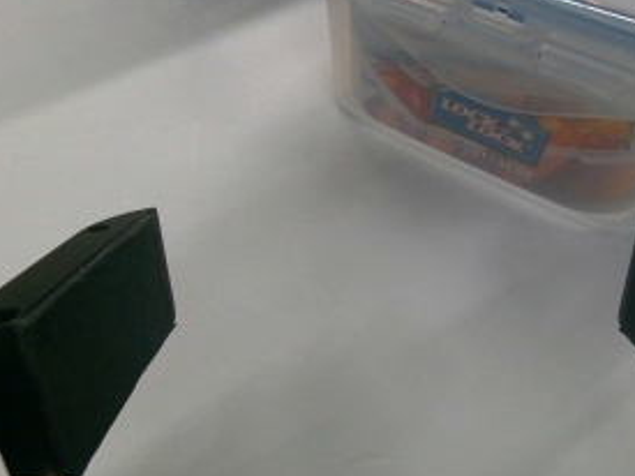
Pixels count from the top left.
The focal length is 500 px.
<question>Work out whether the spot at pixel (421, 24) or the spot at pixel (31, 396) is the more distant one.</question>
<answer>The farther one is the spot at pixel (421, 24).</answer>
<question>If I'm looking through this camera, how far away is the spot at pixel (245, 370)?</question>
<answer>135 millimetres or so.</answer>
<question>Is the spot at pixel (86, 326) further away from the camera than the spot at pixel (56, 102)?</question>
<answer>no</answer>
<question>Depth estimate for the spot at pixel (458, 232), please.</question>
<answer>The depth is 152 millimetres.</answer>
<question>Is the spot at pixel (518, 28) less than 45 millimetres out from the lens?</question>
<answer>no</answer>
